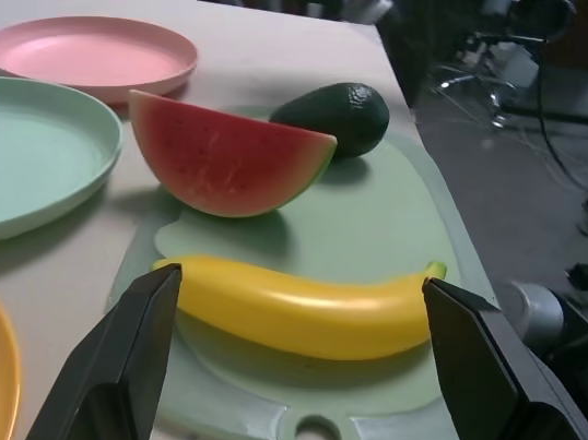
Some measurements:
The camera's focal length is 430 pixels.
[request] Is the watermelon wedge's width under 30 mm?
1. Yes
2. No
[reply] 2
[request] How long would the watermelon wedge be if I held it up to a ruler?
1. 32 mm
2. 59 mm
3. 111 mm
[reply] 3
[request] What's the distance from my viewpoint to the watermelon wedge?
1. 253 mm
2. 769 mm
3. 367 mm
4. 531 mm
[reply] 1
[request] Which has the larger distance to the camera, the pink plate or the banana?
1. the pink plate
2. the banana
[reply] 1
